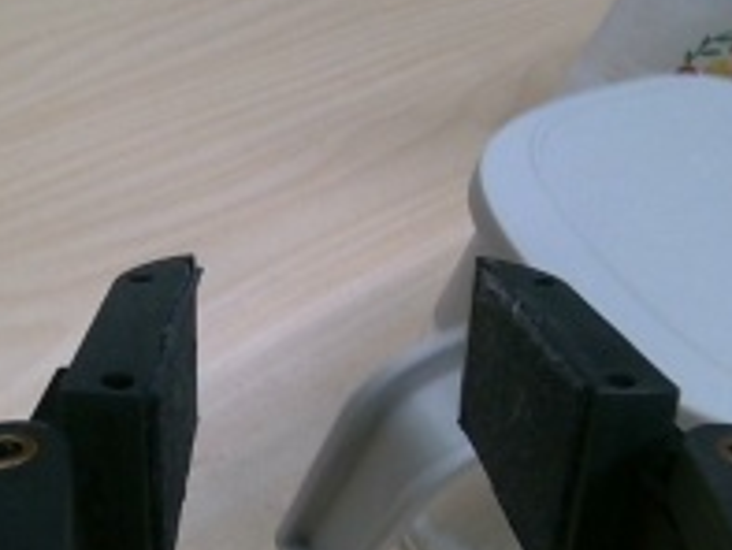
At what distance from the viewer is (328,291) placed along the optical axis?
0.27 meters

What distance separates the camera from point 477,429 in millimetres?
111

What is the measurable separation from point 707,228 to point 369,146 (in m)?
0.19

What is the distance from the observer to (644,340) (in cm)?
12.4

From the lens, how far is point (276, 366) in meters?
0.24

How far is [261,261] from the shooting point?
269 millimetres

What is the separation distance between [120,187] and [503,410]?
20.8 cm

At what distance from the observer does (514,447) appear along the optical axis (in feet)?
0.31

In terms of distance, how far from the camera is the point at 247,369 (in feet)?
0.79

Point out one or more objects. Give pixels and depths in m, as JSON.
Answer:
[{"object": "handle", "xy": [369, 477], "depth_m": 0.148}]

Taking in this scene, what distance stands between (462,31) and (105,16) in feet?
0.54

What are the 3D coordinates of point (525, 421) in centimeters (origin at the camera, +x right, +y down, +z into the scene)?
(1.8, 1.7, 9.3)

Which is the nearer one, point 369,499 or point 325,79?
point 369,499

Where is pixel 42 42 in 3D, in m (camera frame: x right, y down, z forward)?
(-0.130, -0.093, 0.317)

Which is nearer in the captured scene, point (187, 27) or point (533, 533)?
point (533, 533)

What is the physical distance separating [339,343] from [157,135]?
10.9cm

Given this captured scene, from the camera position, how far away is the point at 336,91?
339 millimetres

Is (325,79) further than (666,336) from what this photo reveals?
Yes
